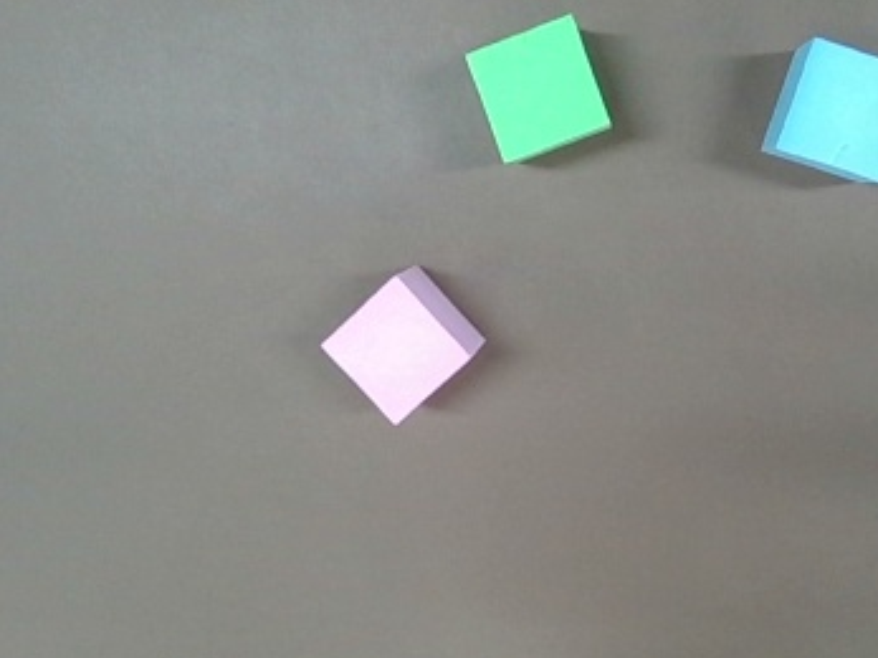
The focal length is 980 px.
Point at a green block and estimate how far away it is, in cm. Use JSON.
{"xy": [537, 79], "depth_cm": 51.2}
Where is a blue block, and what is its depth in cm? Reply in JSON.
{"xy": [846, 105], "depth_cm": 50.7}
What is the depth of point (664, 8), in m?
0.560
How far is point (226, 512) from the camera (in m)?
0.630
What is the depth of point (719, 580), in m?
0.620
